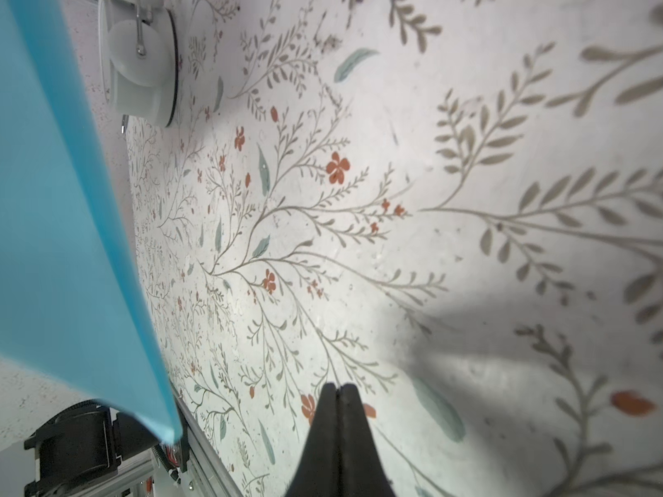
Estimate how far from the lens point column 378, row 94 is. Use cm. 10.3 cm, roughly.
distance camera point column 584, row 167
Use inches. About 2.4 in.
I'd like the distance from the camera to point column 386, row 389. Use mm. It's 113 mm away.
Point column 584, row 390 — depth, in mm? 65 mm, roughly.
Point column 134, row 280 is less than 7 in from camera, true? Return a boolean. true
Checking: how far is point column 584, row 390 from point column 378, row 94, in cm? My estimate is 10.4 cm.
